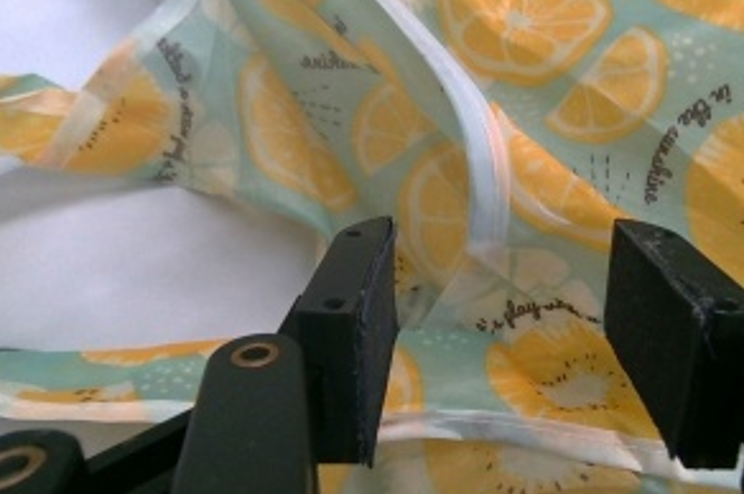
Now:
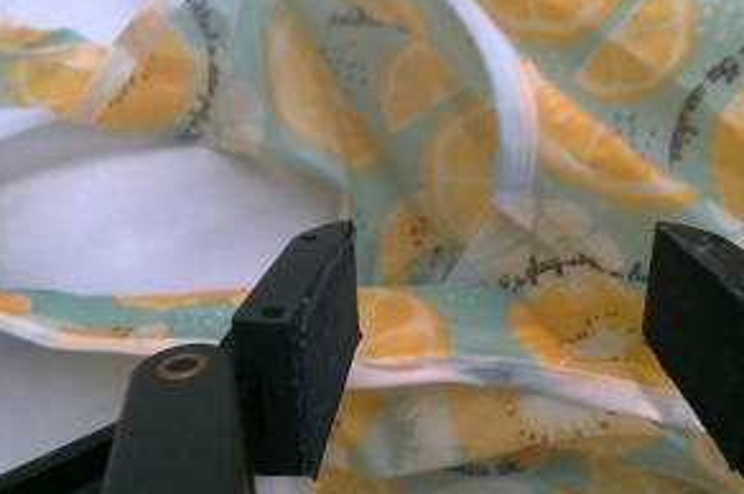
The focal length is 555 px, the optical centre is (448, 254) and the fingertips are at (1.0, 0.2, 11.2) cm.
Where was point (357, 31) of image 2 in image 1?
[330, 74]
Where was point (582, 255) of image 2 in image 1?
[559, 301]
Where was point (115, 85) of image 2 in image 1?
[85, 130]
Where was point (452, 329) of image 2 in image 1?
[428, 380]
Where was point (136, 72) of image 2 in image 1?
[106, 116]
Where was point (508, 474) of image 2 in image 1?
out of view
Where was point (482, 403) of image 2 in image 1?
[460, 456]
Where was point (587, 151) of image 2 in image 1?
[561, 200]
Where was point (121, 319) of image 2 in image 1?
[84, 380]
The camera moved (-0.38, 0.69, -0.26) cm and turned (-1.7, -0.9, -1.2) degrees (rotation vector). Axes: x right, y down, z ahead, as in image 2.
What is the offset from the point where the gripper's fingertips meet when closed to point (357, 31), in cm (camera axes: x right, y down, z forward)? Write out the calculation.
In image 1: (330, 74)
Lens distortion: small
With the camera's turn undone = (330, 74) rotated by (1.7, 0.9, 1.2) degrees = (342, 54)
Disparity in y = 54 - 31 = 23 px
Pixels from centre = 54 - 254 = -200 px
Depth = (focal length × move down - pixels from centre × move ahead) / disparity = (555 × 0.69 - (-200) × (-0.26)) / 23 = (382.95 - 52) / 23 = 330.95 / 23 = 14.4 cm
Right of the camera = (x - centre x) × depth / focal length = (357 - 448) × 14.4 / 555 = -2.4 cm
Down from the camera = (y - centre y) × depth / focal length = (31 - 254) × 14.4 / 555 = -5.8 cm
Offset = (right, down, depth) - fingertips = (-2.4, -5.8, 14.4) - (1.0, 0.2, 11.2) = (-3.4, -6.0, 3.2) cm
Between the fingers? no
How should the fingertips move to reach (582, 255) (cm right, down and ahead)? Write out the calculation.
In image 1: (559, 301)
Lens distortion: small
With the camera's turn undone = (559, 301) rotated by (1.7, 0.9, 1.2) degrees = (567, 287)
Disparity in y = 287 - 255 = 32 px
Pixels from centre = 287 - 254 = 33 px
Depth = (focal length × move down - pixels from centre × move ahead) / disparity = (555 × 0.69 - 33 × (-0.26)) / 32 = (382.95 - (-8.58)) / 32 = 391.53 / 32 = 12.2 cm
Right of the camera = (x - centre x) × depth / focal length = (582 - 448) × 12.2 / 555 = 2.9 cm
Down from the camera = (y - centre y) × depth / focal length = (255 - 254) × 12.2 / 555 = 0.0 cm
Offset = (right, down, depth) - fingertips = (2.9, 0.0, 12.2) - (1.0, 0.2, 11.2) = (1.9, -0.2, 1.0) cm
Between the fingers? maybe
